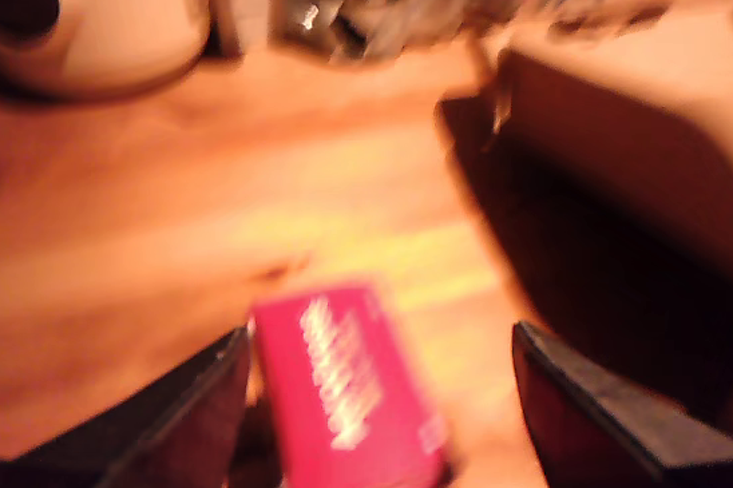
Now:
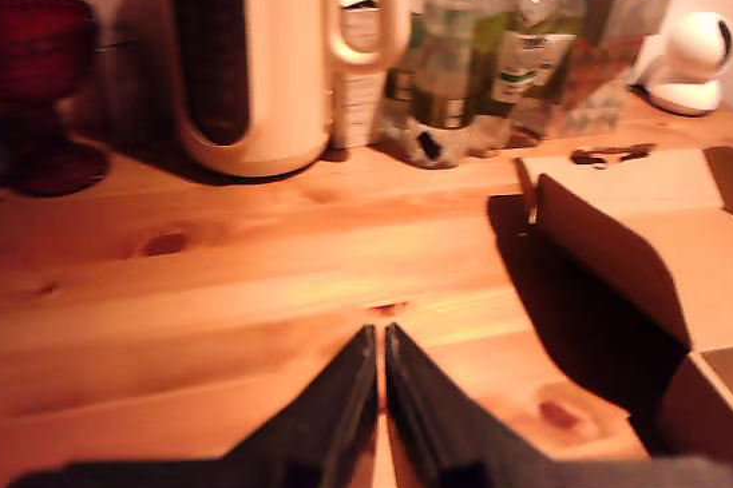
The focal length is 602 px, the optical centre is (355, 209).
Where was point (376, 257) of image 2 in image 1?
[268, 195]
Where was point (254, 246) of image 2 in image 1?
[78, 194]
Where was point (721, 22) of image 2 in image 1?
out of view
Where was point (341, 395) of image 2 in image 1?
on the gripper
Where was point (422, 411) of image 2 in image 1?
on the gripper
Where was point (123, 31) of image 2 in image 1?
out of view
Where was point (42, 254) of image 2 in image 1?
out of view
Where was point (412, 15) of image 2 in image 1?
out of view
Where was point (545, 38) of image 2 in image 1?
out of view
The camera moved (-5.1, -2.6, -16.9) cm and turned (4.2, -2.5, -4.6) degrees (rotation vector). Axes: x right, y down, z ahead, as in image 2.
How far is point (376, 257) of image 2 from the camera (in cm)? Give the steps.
Match in image 1: (268, 195)
Lens distortion: small
With the camera's turn undone = (268, 195) rotated by (-4.2, 2.5, 4.6) degrees = (294, 233)
Disparity in x = 294 - 376 = -82 px
Pixels from centre = 294 - 355 = -61 px
Depth = (focal length × move right - pixels from centre × move ahead) / disparity = (602 × (-5.1) - (-61) × (-16.9)) / (-82) = (-3070.2 - 1030.9) / (-82) = -4101.1 / (-82) = 50.0 cm
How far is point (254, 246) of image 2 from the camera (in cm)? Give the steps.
Match in image 1: (78, 194)
Lens distortion: small
With the camera's turn undone = (78, 194) rotated by (-4.2, 2.5, 4.6) degrees = (110, 217)
Disparity in x = 110 - 254 = -144 px
Pixels from centre = 110 - 355 = -245 px
Depth = (focal length × move right - pixels from centre × move ahead) / disparity = (602 × (-5.1) - (-245) × (-16.9)) / (-144) = (-3070.2 - 4140.5) / (-144) = -7210.7 / (-144) = 50.1 cm
